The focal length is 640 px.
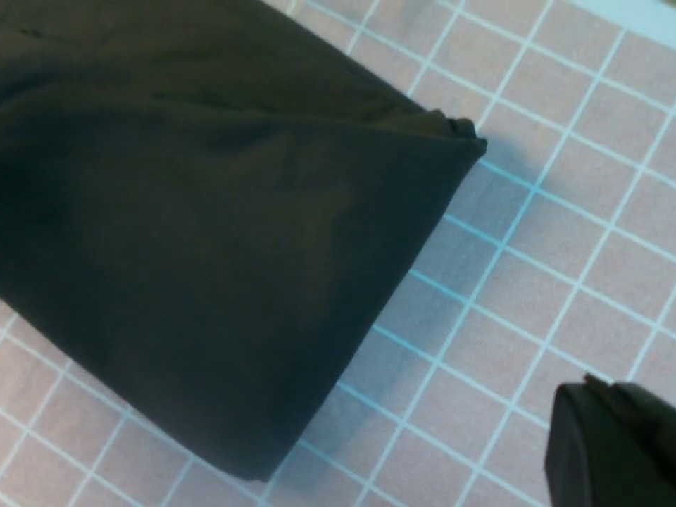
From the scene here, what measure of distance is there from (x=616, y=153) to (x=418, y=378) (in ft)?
0.572

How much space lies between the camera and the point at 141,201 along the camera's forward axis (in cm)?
41.1

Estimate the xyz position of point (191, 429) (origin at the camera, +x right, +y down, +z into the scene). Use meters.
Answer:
(-0.083, 0.100, 0.366)

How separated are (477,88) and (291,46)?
120 mm

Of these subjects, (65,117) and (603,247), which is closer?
(603,247)

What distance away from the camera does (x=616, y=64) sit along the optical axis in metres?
0.378

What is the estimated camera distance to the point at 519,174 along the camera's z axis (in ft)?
1.232

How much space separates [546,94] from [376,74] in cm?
10.4

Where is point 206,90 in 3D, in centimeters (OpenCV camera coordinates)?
(-8.3, -10.4, 41.3)

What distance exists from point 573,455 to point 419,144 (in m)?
0.300

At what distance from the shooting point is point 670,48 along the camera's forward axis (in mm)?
374

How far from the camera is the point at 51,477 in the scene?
15.47 inches

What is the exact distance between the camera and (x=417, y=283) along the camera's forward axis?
37.5cm

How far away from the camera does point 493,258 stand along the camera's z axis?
36.9 cm

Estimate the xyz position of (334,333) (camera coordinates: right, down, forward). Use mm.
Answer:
(-2, 47, 373)

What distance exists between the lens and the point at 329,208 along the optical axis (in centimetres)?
38.4

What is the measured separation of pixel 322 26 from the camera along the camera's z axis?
0.417 meters

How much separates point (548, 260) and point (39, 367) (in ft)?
1.044

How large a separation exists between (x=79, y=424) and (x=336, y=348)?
165 mm
